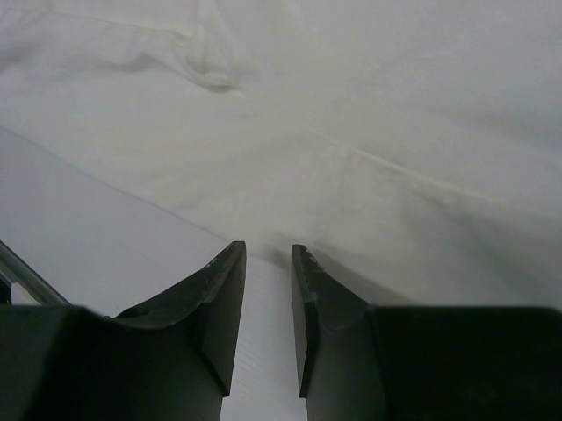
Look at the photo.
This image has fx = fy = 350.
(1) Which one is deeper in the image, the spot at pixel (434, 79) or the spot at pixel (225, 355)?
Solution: My answer is the spot at pixel (434, 79).
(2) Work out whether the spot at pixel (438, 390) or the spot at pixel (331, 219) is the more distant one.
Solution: Probably the spot at pixel (331, 219).
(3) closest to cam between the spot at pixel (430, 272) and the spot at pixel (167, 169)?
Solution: The spot at pixel (430, 272), by the look of it.
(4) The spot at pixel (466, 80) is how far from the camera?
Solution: Depth: 12.1 centimetres.
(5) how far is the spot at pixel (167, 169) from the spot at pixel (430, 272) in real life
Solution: Around 16.4 centimetres.
